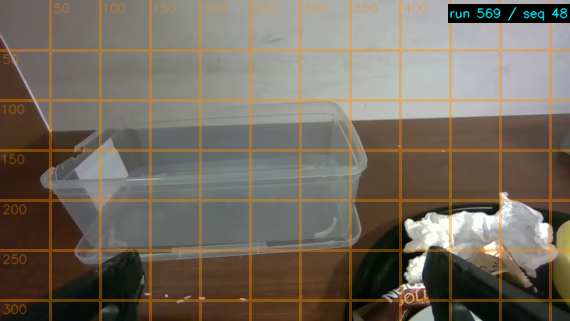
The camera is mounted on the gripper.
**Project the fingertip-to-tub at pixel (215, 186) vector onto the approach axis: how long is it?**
6.3 inches

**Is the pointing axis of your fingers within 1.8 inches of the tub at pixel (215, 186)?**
No

